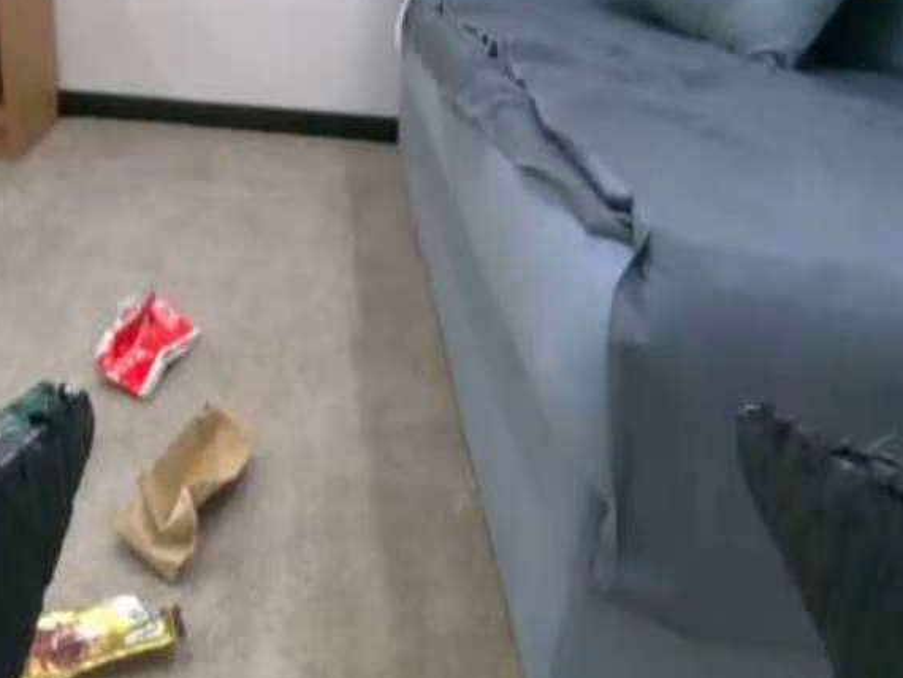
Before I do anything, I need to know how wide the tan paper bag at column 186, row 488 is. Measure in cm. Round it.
approx. 7 cm

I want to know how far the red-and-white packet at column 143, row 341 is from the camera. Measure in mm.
approx. 976 mm

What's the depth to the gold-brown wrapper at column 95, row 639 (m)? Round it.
approx. 0.63 m

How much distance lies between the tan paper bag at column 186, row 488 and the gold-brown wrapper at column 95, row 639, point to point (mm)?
approx. 130 mm

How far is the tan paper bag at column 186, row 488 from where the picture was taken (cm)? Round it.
approx. 70 cm

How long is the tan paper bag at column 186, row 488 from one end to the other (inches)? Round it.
approx. 6 in

